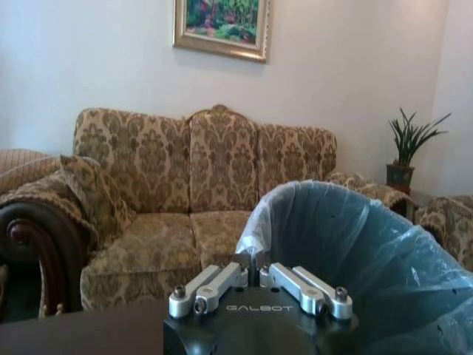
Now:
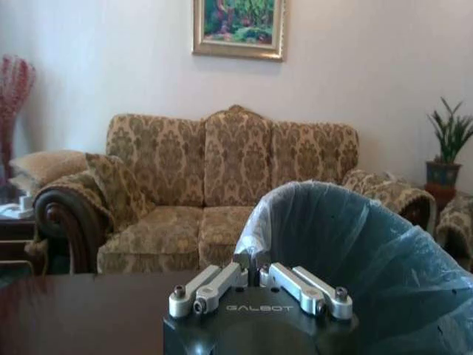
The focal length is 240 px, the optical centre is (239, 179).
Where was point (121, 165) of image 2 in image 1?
[100, 169]
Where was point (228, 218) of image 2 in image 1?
[224, 225]
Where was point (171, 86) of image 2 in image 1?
[148, 79]
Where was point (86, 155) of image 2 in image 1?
[61, 158]
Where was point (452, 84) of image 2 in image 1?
[405, 96]
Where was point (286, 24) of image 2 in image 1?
[269, 25]
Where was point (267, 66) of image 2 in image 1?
[250, 67]
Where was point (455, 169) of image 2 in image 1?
[410, 172]
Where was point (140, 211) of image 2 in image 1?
[123, 222]
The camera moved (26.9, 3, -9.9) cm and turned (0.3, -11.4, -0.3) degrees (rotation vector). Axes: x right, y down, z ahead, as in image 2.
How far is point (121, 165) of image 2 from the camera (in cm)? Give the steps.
In image 1: (100, 169)
Lens distortion: small
Without the rotation = (100, 169) rotated by (-0.3, 11.4, 0.3) degrees = (158, 171)
Parallax in x = 158 − 121 = 37 px
Pixels from centre = 158 − 239 = -81 px
Depth = (focal length × move right − pixels from centre × move ahead) ÷ parallax = (240 × 26.9 − (-81) × (-9.9)) ÷ 37 = (6456 − 801.9) ÷ 37 = 5654.1 ÷ 37 = 152.8 cm
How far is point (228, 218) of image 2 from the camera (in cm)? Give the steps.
In image 1: (224, 225)
Lens distortion: small, but non-square pixels can throw off triangulation
Estimated depth ≈ 155.7 cm
